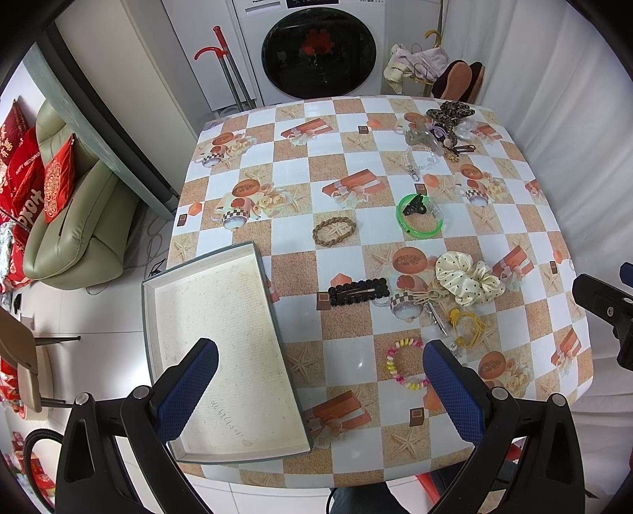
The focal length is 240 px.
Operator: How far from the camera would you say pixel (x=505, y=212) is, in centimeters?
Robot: 34.7cm
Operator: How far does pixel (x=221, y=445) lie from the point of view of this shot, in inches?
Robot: 10.2in
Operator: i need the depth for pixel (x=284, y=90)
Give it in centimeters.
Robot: 88.7cm
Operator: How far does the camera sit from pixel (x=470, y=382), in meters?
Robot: 0.071m
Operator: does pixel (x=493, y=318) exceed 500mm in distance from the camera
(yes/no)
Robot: no
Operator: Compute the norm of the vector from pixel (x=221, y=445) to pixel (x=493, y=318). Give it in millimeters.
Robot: 438mm
